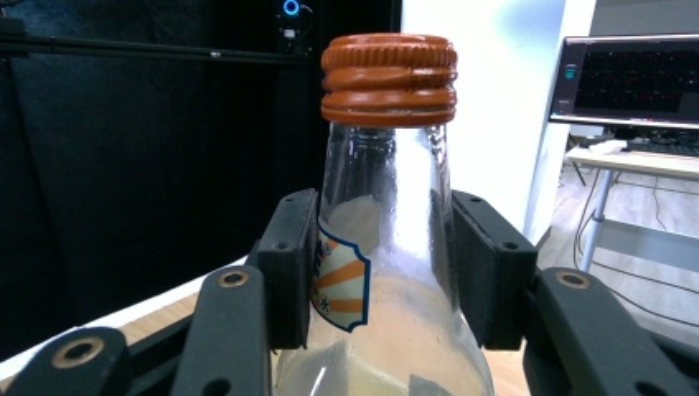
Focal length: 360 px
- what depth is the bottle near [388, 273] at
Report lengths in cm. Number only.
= 8.1
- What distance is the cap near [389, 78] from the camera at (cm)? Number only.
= 7.2
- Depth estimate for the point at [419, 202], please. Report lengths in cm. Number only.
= 8.0
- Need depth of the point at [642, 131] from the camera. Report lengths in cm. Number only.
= 143.2
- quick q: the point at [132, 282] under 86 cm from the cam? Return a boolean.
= False
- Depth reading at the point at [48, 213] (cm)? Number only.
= 106.3
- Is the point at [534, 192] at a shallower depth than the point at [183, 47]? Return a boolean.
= False
